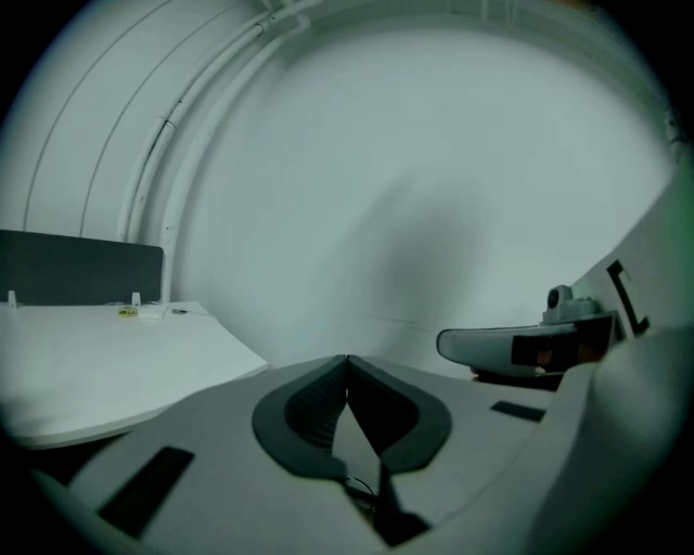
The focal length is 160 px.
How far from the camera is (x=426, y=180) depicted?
395 millimetres

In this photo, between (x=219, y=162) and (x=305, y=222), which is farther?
(x=219, y=162)

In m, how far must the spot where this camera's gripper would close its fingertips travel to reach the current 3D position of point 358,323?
0.358

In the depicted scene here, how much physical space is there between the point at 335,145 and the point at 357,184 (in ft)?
0.693

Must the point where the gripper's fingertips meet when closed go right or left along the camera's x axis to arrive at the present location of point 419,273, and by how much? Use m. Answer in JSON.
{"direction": "right", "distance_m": 0.181}

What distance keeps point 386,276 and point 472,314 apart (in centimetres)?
24.2

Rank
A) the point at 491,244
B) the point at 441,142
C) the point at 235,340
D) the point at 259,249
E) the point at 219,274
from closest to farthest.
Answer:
the point at 491,244, the point at 441,142, the point at 235,340, the point at 259,249, the point at 219,274

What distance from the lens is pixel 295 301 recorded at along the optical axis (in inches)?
21.43

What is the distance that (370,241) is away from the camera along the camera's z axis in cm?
45.3

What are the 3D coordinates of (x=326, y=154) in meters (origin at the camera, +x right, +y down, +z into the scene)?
(-0.068, -0.451, 0.522)

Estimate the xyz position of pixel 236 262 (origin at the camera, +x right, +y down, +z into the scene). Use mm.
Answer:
(-501, -64, 679)

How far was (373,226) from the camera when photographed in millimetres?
451

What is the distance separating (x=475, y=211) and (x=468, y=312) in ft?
0.856

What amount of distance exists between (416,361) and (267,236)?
66.7 centimetres

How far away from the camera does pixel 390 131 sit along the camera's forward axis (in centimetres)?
43.6

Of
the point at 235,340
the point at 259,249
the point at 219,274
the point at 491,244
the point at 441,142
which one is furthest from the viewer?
the point at 219,274

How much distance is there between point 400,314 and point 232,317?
742 millimetres

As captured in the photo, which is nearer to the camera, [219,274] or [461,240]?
[461,240]

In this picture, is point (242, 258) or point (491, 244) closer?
point (491, 244)

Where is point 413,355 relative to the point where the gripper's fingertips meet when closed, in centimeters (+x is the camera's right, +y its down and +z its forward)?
(17.4, 15.5, 28.4)

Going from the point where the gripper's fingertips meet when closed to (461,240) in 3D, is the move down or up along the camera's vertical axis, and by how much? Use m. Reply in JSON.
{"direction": "up", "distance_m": 0.146}

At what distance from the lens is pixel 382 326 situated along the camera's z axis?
0.431m

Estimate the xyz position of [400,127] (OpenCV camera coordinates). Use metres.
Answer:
(0.185, -0.502, 0.423)

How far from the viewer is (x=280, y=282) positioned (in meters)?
0.572

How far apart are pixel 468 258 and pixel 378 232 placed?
0.807ft

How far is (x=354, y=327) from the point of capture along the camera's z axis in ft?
1.516

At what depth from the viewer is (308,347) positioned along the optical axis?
20.45 inches
